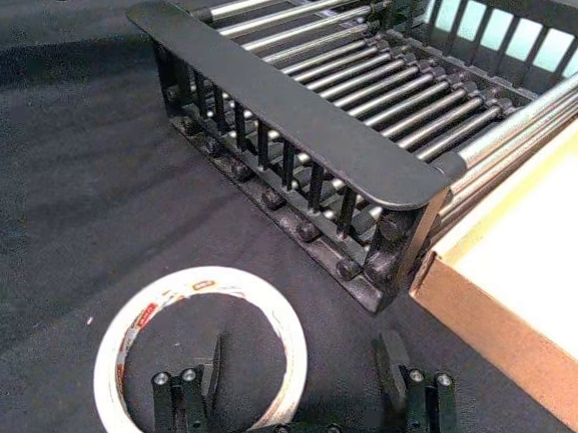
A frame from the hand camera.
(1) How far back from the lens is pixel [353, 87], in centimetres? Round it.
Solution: 33 cm
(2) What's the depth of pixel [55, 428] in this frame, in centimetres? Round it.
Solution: 16 cm
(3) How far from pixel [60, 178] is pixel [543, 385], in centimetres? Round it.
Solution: 29 cm
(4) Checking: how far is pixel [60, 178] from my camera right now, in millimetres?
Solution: 261 mm
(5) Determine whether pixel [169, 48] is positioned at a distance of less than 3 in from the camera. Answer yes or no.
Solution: no
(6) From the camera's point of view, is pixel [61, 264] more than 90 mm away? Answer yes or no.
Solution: yes
